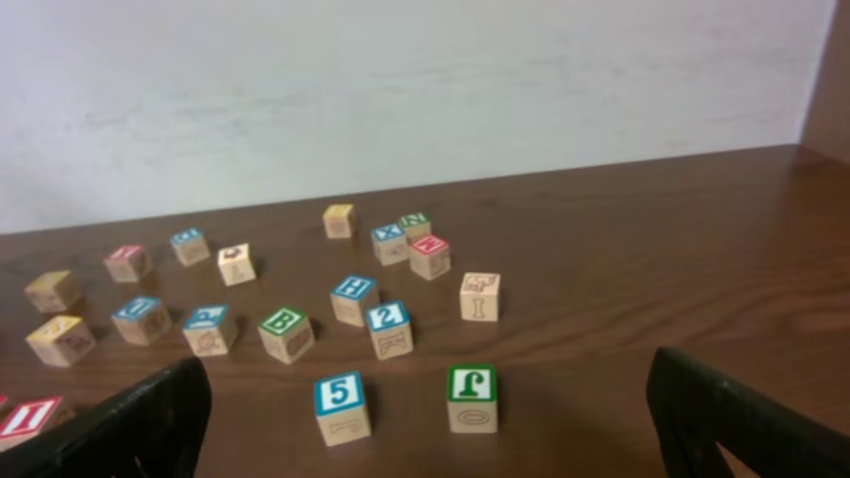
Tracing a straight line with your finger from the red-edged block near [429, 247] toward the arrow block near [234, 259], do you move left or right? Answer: left
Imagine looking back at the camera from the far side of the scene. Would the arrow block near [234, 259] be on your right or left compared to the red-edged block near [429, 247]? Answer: right
